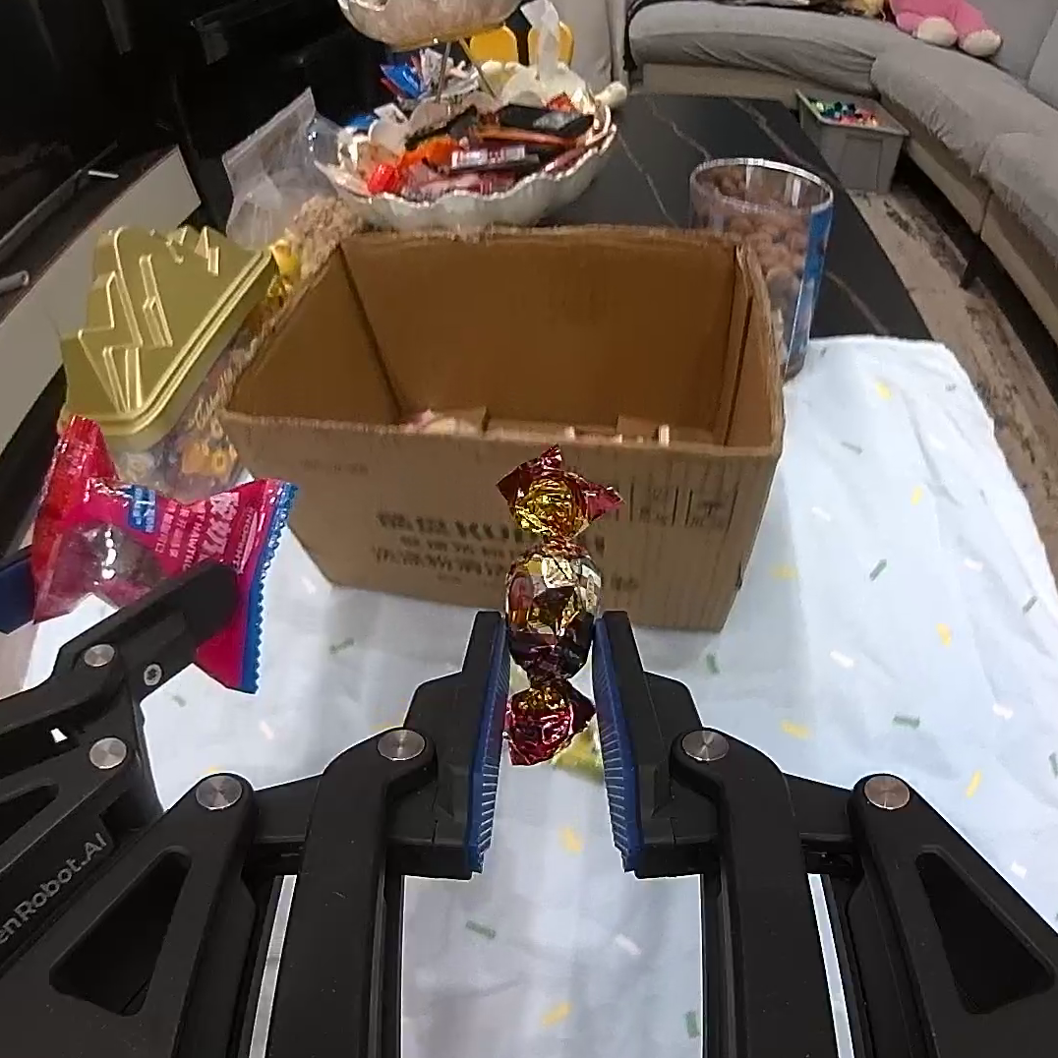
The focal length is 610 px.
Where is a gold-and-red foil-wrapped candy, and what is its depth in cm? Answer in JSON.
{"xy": [554, 586], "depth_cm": 11.2}
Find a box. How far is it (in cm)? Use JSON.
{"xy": [587, 341], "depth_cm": 35.0}
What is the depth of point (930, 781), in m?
0.235
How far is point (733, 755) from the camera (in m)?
0.076
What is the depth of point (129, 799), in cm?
6.5
